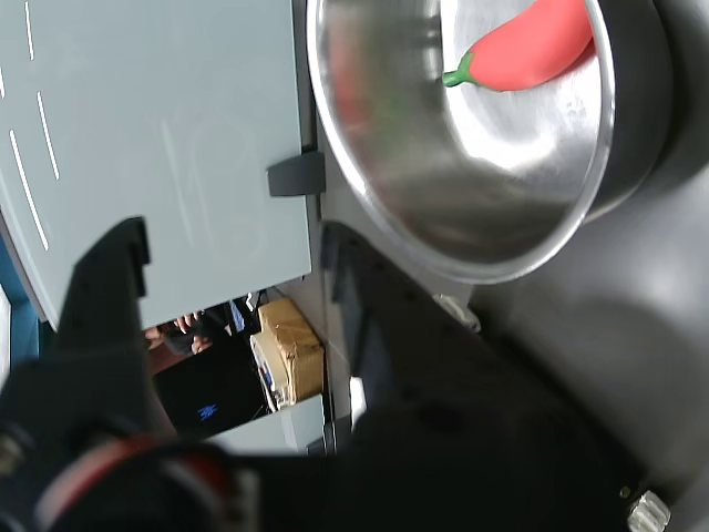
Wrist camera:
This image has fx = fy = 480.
<question>what's the real distance the chilli near column 532, row 47 to the pan near column 366, row 144
(Unit: centimeters) Just the number.</question>
<answer>12.8</answer>
<question>What is the depth value of the pan near column 366, row 144? (Unit: centimeters) Just the number.</question>
<answer>30.1</answer>
<question>Tell me whether the chilli near column 532, row 47 is closer to the camera than pixel column 235, row 31.</question>
<answer>Yes.</answer>
<question>If I'm looking through this camera, how far away is pixel column 34, row 71? (Unit: centimeters) Just the number.</question>
<answer>34.7</answer>
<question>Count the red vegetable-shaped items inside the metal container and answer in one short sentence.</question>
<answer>There is one red vegetable-shaped item in the metal container.</answer>
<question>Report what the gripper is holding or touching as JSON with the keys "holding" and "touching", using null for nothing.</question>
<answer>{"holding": null, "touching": null}</answer>
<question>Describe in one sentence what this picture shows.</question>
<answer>A black robotic gripper is near a shiny metal pot with a red chilli-like item with a green stem inside, with a pale glossy panel and a cardboard box in the background.</answer>
